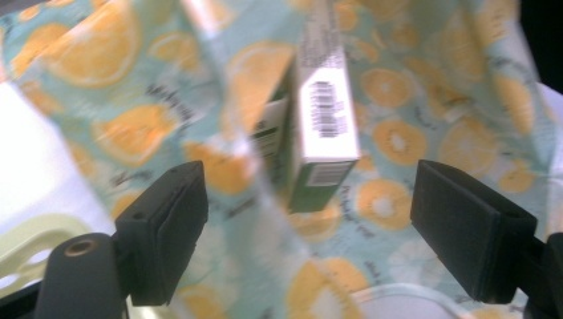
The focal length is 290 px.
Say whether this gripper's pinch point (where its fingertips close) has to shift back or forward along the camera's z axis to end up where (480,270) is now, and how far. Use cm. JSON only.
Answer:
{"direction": "back", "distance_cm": 4.4}

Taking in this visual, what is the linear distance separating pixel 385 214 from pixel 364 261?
4.0 cm

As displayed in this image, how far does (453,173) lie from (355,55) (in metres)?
0.244

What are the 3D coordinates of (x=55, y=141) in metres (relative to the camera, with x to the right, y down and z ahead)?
(-0.182, -0.015, 0.229)

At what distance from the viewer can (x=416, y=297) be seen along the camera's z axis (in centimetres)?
20.4

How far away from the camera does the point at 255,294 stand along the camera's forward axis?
0.462ft

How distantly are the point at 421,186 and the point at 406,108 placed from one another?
20.7cm

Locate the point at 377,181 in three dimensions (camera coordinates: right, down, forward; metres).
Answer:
(0.079, 0.018, 0.237)

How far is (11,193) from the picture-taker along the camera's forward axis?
0.208m

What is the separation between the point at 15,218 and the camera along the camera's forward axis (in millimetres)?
201

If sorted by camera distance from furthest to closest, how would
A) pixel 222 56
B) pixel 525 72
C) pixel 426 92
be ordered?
1. pixel 426 92
2. pixel 525 72
3. pixel 222 56

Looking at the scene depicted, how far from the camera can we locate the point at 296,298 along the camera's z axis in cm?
13.9

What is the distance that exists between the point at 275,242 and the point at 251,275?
2.0cm

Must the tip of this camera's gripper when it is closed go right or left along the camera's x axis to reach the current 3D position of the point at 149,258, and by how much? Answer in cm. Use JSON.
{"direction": "left", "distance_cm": 3.9}

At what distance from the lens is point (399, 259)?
212mm

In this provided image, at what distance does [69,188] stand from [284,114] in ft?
0.566

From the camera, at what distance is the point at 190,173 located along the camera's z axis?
0.283ft

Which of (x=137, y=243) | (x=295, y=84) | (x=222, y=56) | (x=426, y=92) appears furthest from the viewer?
(x=426, y=92)

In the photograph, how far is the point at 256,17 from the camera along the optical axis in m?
0.131

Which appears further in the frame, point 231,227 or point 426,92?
point 426,92

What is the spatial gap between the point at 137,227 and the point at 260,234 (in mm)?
82

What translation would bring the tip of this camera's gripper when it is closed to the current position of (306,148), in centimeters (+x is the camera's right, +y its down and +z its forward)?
(0.3, -1.3, 3.1)

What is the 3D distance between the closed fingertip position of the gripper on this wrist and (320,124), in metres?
0.046

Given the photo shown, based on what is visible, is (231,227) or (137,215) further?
(231,227)

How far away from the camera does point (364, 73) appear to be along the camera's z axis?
292 mm

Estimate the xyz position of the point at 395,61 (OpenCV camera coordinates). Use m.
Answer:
(0.119, -0.103, 0.302)

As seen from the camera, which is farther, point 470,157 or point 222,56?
point 470,157
